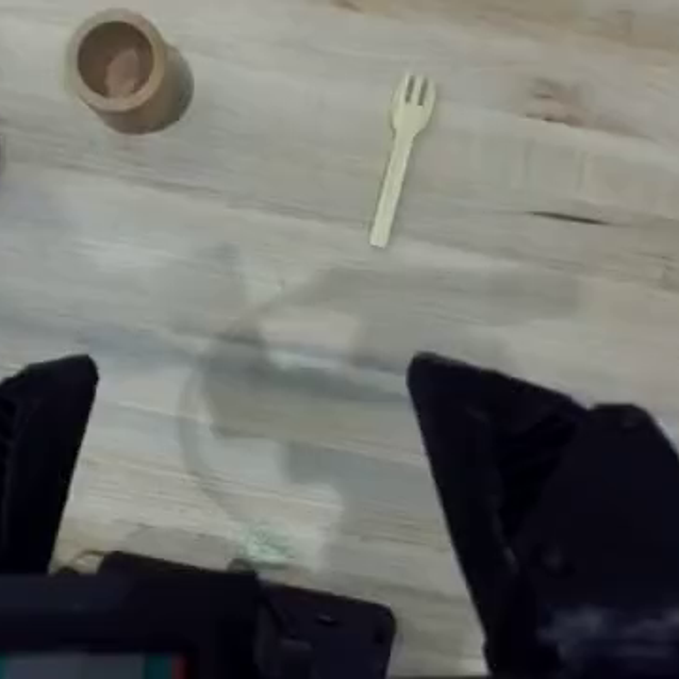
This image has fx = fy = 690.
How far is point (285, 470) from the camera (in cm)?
46.1
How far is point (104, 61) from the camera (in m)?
0.43
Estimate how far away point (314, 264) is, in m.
0.45
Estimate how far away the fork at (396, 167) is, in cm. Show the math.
Physical span ≈ 11.2 cm
Edge pixels: (377, 246), (420, 76)
Span in the image = √((420 − 377)² + (246 − 76)²) = 175 px
Distance = focal length × physical span ÷ span in the image = 690 × 11.2 ÷ 175 = 44.2 cm
